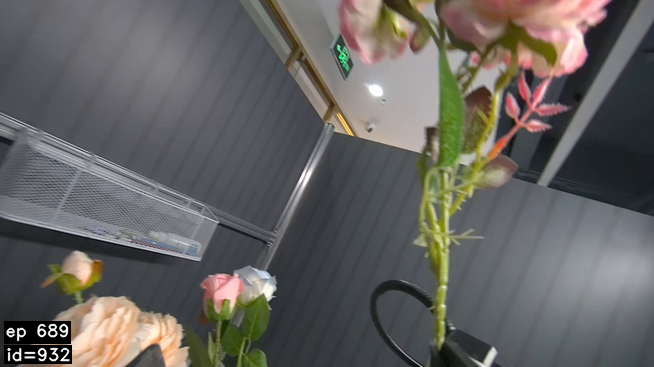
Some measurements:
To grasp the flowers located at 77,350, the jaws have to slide left.
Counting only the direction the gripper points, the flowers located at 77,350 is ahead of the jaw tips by 56 mm.
